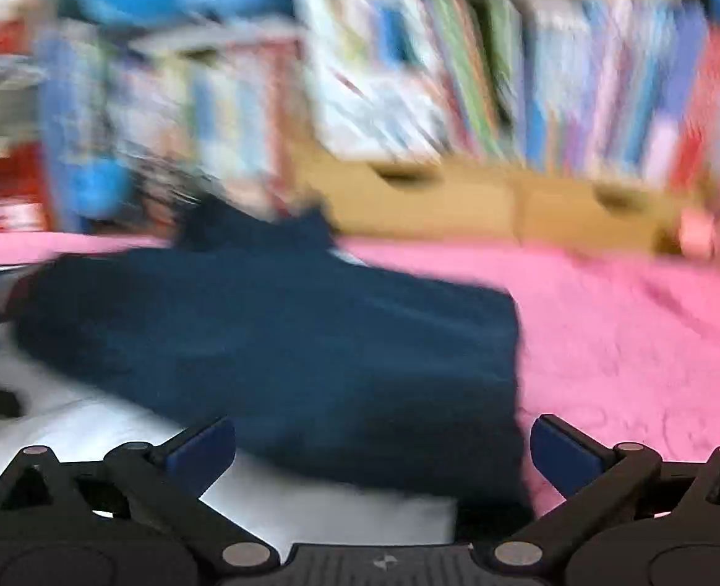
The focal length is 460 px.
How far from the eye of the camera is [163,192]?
54.0cm

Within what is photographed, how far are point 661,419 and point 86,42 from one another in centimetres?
69.2

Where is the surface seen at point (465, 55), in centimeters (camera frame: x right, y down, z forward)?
(11.4, -26.7, 46.3)

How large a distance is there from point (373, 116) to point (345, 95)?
0.037 meters

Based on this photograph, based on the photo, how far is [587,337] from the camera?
296 millimetres

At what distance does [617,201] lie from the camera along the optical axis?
1.396ft

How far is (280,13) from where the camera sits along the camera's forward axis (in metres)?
0.461

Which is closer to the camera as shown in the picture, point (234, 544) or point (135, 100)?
point (234, 544)

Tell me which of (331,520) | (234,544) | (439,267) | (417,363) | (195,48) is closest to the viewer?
(234,544)

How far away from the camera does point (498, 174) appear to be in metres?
0.448

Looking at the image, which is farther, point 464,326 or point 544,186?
point 544,186

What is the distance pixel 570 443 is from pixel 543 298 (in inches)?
10.42

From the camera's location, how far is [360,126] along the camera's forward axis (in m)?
0.457

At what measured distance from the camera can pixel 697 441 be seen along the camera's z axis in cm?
20.1

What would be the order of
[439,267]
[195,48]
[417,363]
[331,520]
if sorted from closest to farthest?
[331,520] < [417,363] < [439,267] < [195,48]

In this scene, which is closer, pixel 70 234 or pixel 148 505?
pixel 148 505

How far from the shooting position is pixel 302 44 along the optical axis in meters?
0.477

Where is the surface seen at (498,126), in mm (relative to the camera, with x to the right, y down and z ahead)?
(152, -188, 482)

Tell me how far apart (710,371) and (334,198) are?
1.265ft

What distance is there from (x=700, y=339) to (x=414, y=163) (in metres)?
0.316

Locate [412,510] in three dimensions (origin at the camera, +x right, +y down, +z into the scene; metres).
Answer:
(0.020, 0.085, 0.167)

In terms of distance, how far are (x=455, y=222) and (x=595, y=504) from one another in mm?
426

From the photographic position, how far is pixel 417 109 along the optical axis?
0.448 meters
